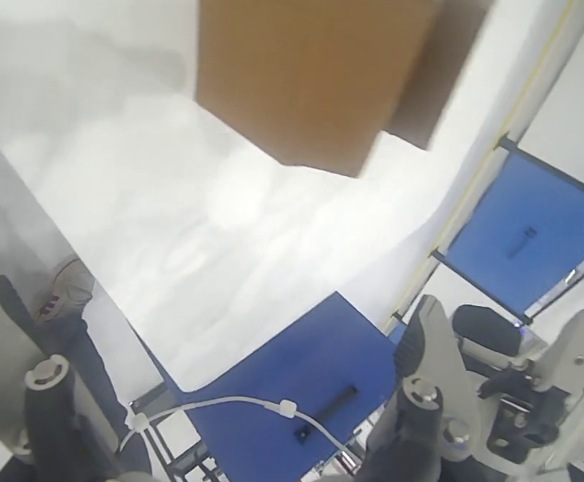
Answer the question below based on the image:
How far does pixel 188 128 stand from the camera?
219 mm

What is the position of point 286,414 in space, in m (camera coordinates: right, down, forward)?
(-0.007, 0.293, 0.561)

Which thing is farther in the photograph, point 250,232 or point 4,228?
point 4,228

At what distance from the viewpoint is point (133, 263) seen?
0.828 ft

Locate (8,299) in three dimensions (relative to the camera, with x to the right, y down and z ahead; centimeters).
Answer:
(-7.7, 1.5, 8.2)

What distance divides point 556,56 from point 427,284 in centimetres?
257.8

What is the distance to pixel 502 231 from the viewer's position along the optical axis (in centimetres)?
347.6

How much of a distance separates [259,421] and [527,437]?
0.465 metres

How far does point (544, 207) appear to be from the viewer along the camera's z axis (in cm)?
310.1

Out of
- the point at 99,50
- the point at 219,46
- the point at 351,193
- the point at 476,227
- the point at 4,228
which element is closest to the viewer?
the point at 99,50

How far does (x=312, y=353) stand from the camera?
660mm

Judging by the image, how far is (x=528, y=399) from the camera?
0.209 metres

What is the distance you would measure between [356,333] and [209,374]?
334 mm

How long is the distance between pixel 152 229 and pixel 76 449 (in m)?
0.204

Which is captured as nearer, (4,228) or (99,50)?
(99,50)

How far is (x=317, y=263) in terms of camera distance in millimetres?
507

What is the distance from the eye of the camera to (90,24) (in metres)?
0.149

